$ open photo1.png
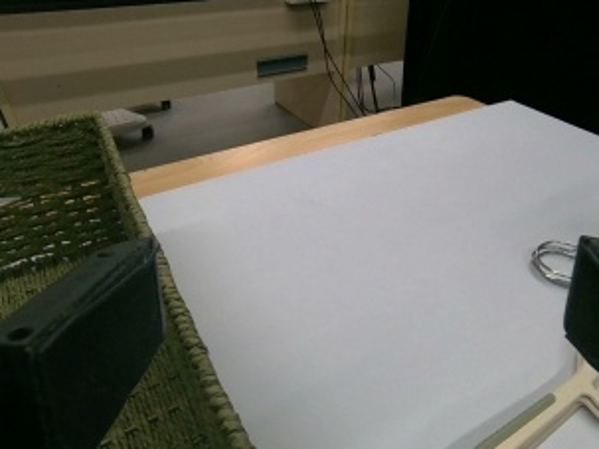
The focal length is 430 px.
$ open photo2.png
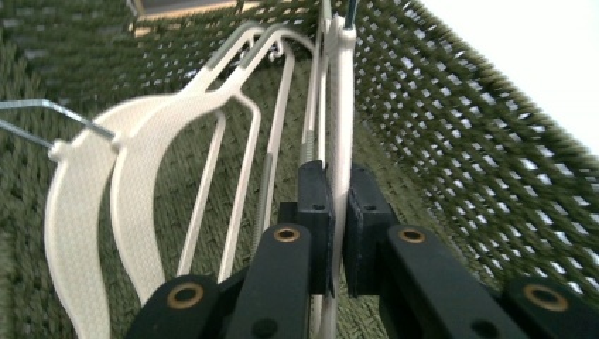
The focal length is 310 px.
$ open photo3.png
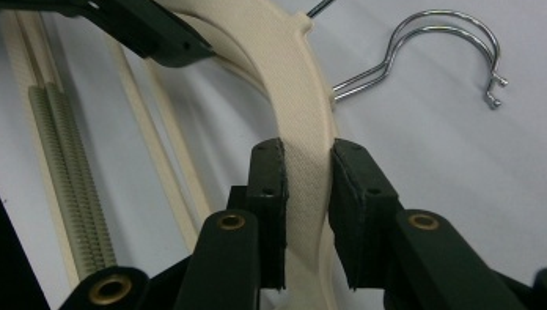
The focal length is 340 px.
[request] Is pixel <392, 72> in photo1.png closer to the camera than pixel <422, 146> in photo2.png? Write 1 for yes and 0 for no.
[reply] 0
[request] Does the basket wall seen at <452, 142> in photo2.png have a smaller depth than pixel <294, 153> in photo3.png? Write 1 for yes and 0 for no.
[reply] 0
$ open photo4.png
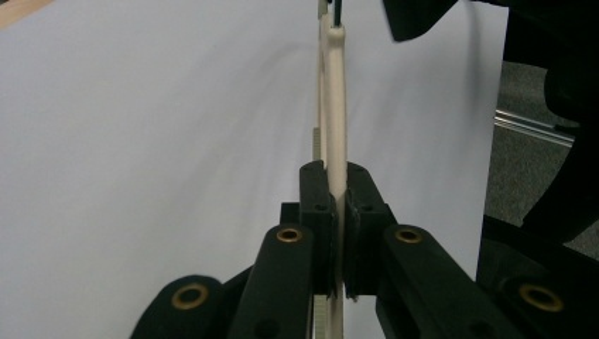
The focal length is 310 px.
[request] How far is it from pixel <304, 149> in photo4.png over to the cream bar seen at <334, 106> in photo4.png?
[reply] 0.151 m.
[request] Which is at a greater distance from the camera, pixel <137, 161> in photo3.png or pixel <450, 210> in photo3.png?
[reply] Pixel <137, 161> in photo3.png.
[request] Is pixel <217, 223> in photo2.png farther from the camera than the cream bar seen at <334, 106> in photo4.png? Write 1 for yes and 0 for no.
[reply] 1
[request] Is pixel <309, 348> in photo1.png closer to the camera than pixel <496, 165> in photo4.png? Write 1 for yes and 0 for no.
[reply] 1
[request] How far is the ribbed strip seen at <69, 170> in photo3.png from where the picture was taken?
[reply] 0.163 m.
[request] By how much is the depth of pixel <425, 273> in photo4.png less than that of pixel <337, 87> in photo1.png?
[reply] 1.708 m.
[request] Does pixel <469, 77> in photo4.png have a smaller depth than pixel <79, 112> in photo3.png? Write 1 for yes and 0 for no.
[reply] 0
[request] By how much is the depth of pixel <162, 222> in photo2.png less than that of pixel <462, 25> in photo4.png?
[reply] 0.120 m.
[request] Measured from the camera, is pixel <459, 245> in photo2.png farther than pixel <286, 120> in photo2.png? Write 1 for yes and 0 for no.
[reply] 0
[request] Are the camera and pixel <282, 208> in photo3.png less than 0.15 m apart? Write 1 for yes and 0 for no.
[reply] 1
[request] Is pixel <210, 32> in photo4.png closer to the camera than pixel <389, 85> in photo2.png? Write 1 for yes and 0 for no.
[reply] 0
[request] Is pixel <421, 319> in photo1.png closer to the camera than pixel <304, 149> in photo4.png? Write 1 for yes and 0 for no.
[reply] 0
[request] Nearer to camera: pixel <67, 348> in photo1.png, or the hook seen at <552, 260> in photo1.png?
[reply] Pixel <67, 348> in photo1.png.
